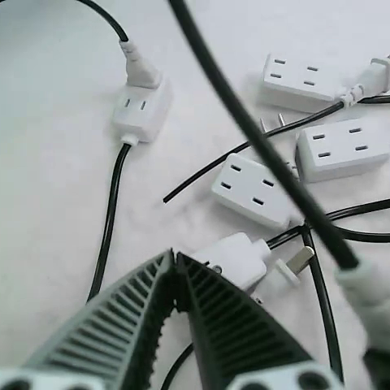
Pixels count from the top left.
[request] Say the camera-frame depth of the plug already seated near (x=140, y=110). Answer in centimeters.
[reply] I'd estimate 25.7 centimeters.
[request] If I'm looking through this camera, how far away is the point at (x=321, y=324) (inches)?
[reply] It's roughly 7.8 inches from the lens.
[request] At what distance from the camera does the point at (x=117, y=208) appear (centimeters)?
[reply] I'd estimate 24.3 centimeters.
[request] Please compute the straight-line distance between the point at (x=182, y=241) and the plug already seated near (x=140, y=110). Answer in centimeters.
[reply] Roughly 9.8 centimeters.
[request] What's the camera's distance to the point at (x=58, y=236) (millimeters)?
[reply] 241 millimeters.
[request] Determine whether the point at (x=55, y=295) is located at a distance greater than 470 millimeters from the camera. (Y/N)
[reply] N
